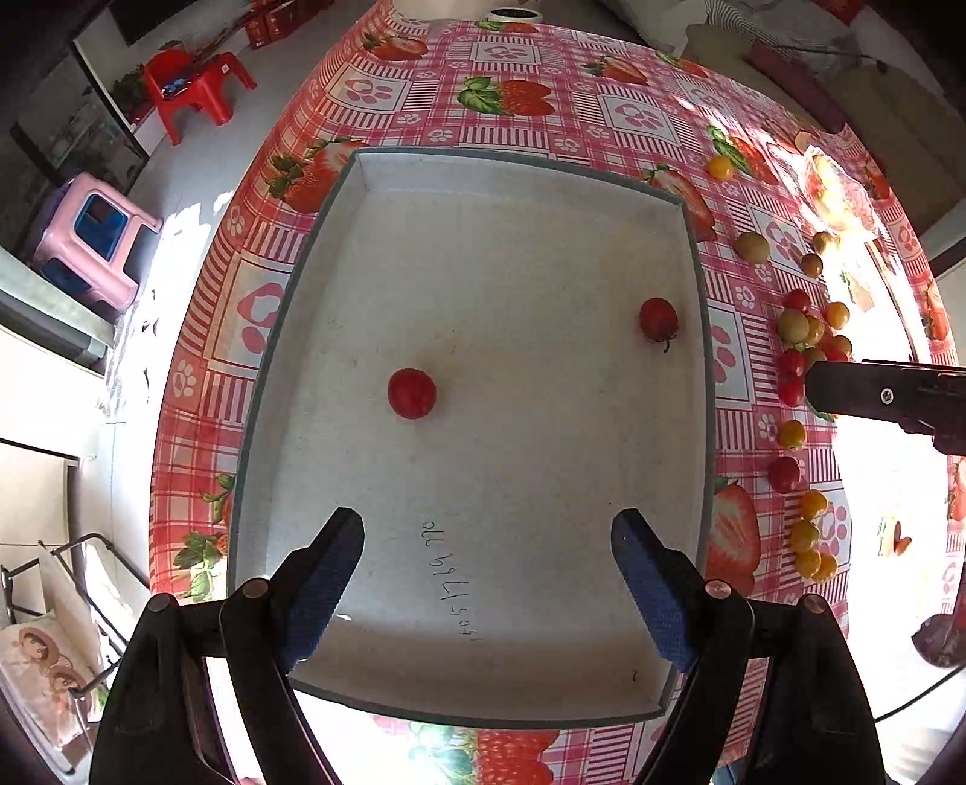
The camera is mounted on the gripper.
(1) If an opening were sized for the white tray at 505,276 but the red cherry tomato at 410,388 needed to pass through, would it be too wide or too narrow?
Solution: too wide
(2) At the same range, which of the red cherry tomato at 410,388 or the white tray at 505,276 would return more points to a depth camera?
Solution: the white tray
